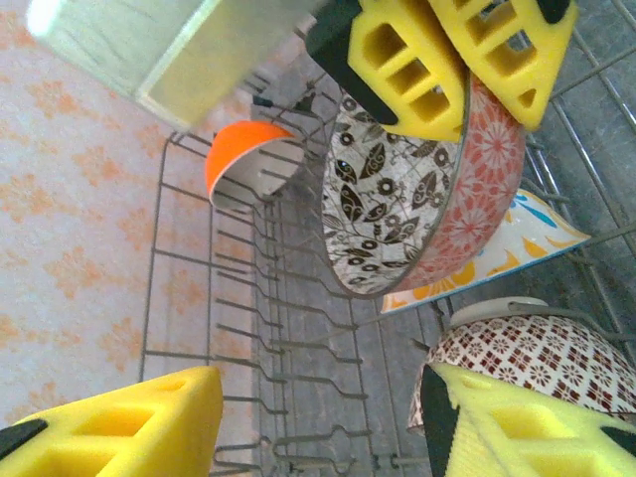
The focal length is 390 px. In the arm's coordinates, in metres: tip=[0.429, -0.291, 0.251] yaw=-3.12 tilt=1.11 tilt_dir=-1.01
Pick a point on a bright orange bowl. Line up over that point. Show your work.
Bright orange bowl: pixel (242, 150)
Where the gripper would land: (600, 401)
Gap right in the image: about -0.193 m
Gap up in the image: about 0.221 m
Image right, in the arm's axes = (cos(yaw), sin(yaw)) = (cos(-3.12), sin(-3.12)) = (-1.000, -0.022)
Image up, in the arm's axes = (-sin(yaw), cos(yaw)) = (0.022, -1.000)
Move = gap right * image right + gap up * image up = -0.193 * (-1.000, -0.022) + 0.221 * (0.022, -1.000) = (0.198, -0.217) m
New position = tip + move = (0.429, -0.291) + (0.198, -0.217) = (0.627, -0.508) m
Distance to move = sqrt(0.198^2 + (-0.217)^2) = 0.294 m
Already lined up (within 0.02 m)? 0.294 >= 0.02, so no
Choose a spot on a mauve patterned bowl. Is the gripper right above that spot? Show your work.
Mauve patterned bowl: pixel (542, 353)
Where the gripper would land: (600, 401)
Gap right in the image: about 0.012 m, ignoring height (the point only appears left of the landing spot because of the viewpoint)
Gap up in the image: about 0.016 m
Image right, in the arm's axes = (cos(yaw), sin(yaw)) = (cos(-3.12), sin(-3.12)) = (-1.000, -0.022)
Image up, in the arm's axes = (-sin(yaw), cos(yaw)) = (0.022, -1.000)
Move = gap right * image right + gap up * image up = 0.012 * (-1.000, -0.022) + 0.016 * (0.022, -1.000) = (-0.012, -0.016) m
New position = tip + move = (0.429, -0.291) + (-0.012, -0.016) = (0.417, -0.307) m
Distance to move = sqrt((-0.012)^2 + (-0.016)^2) = 0.02000 m
Lined up (within 0.02 m)? 0.02000 >= 0.02, so no
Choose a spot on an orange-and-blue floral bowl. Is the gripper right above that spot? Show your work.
Orange-and-blue floral bowl: pixel (527, 247)
Where the gripper would land: (600, 401)
Gap right in the image: about 0.017 m, ignoring height (the point only appears left of the landing spot because of the viewpoint)
Gap up in the image: about 0.063 m
Image right, in the arm's axes = (cos(yaw), sin(yaw)) = (cos(-3.12), sin(-3.12)) = (-1.000, -0.022)
Image up, in the arm's axes = (-sin(yaw), cos(yaw)) = (0.022, -1.000)
Move = gap right * image right + gap up * image up = 0.017 * (-1.000, -0.022) + 0.063 * (0.022, -1.000) = (-0.016, -0.063) m
New position = tip + move = (0.429, -0.291) + (-0.016, -0.063) = (0.413, -0.354) m
Distance to move = sqrt((-0.016)^2 + (-0.063)^2) = 0.065 m
Lined up (within 0.02 m)? 0.065 >= 0.02, so no
